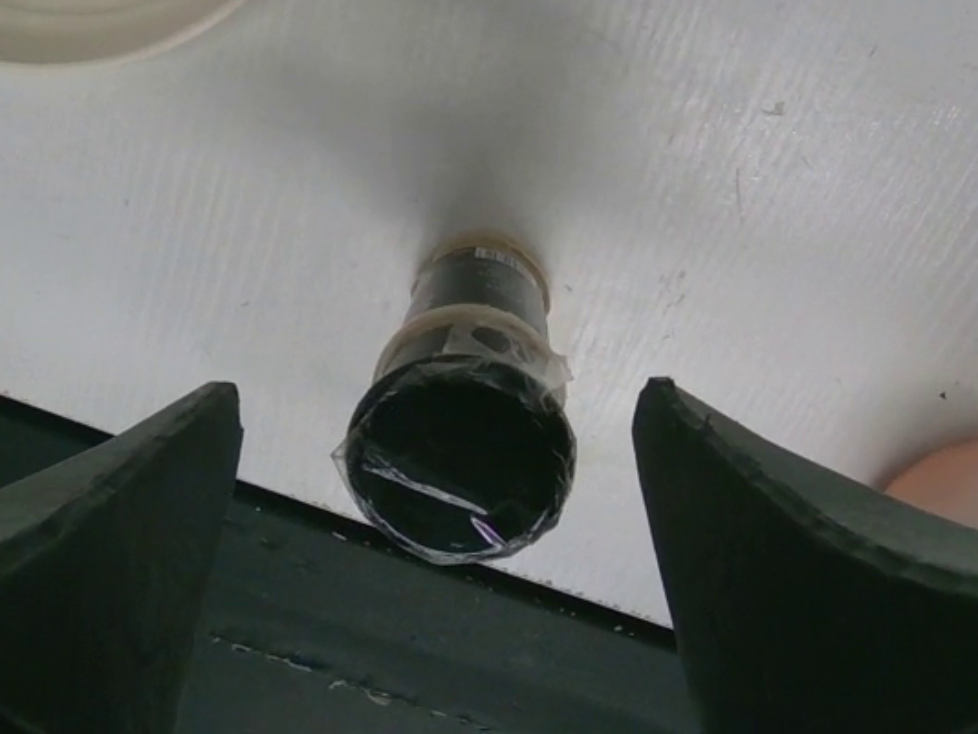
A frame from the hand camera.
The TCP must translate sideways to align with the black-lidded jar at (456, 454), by 0.003 m right.
